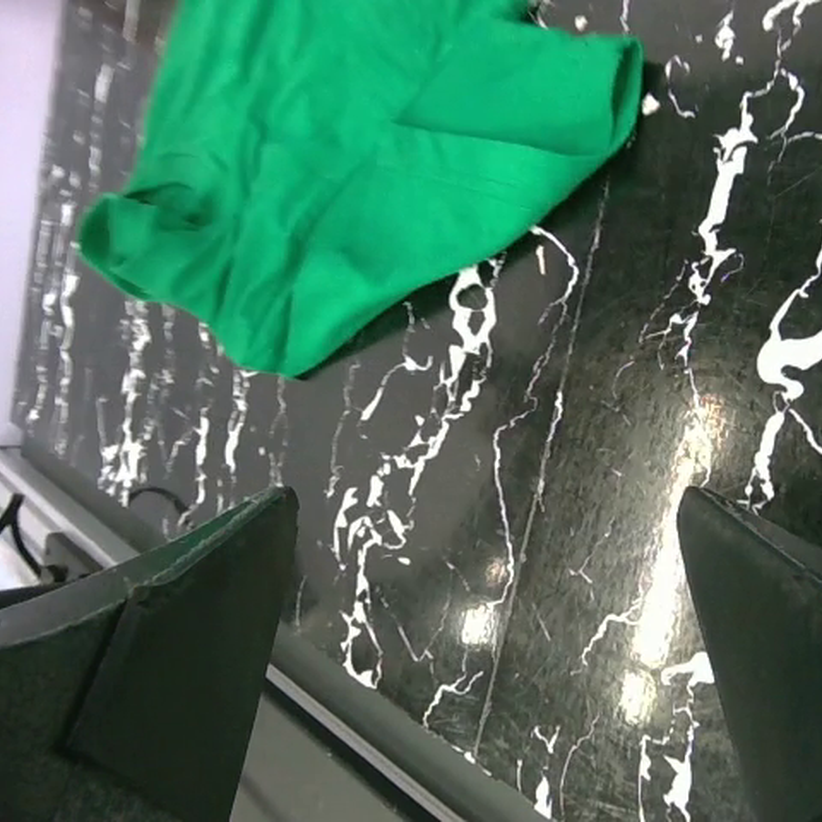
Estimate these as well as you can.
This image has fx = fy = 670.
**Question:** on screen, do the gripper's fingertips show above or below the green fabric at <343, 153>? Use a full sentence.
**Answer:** The gripper's fingertips appear below the green fabric at <343, 153> in the picture.

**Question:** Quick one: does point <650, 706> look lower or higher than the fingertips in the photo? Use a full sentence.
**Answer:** Point <650, 706> is lower in the photo.

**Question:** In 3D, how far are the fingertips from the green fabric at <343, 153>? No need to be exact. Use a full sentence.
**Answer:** The gap between the jaw tips and the green fabric at <343, 153> is about 23 cm.

